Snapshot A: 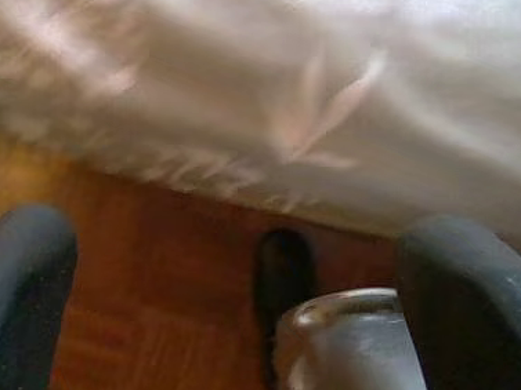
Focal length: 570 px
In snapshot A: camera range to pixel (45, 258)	8 cm.
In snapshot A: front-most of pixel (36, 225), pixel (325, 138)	Pixel (36, 225).
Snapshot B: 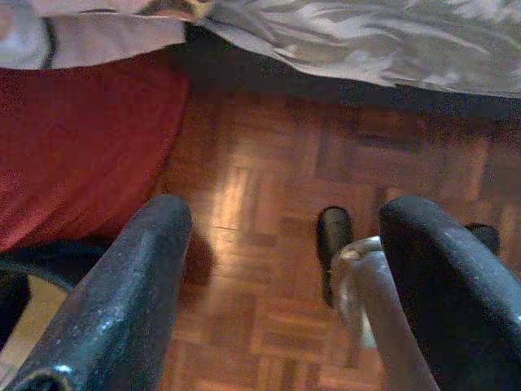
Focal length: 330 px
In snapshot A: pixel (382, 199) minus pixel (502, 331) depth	21 cm.
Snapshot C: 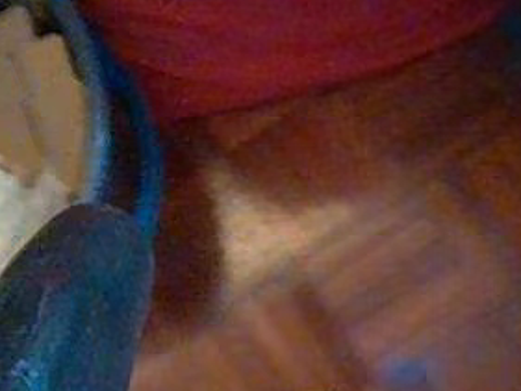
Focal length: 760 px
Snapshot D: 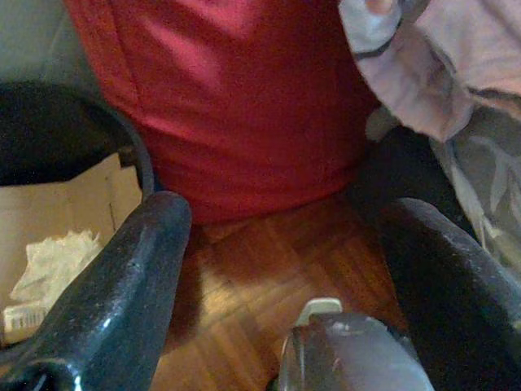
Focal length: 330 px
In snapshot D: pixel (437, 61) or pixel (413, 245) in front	Pixel (413, 245).
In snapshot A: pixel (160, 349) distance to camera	68 cm.
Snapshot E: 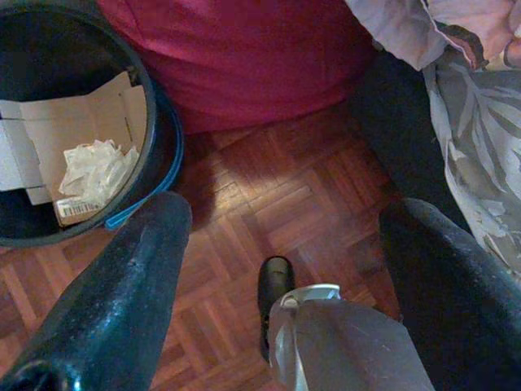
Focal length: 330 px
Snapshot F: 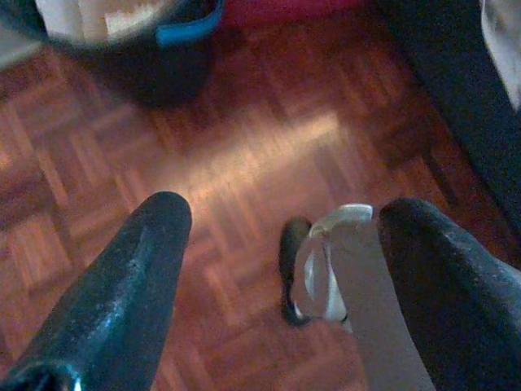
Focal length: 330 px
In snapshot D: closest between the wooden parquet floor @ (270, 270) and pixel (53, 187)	Pixel (53, 187).
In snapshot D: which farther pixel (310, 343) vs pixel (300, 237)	Pixel (300, 237).
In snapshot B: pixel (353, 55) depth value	40 cm.
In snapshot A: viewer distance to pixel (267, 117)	26 cm.
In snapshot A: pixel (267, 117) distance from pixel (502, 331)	20 cm.
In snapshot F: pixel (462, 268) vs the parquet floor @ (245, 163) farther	The parquet floor @ (245, 163).
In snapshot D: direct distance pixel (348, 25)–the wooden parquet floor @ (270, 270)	41 cm.
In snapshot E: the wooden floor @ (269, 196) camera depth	65 cm.
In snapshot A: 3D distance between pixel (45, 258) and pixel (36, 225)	1 cm.
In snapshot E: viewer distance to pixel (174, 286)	8 cm.
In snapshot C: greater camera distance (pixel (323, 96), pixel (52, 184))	Pixel (323, 96).
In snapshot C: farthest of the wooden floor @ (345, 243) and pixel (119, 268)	The wooden floor @ (345, 243).
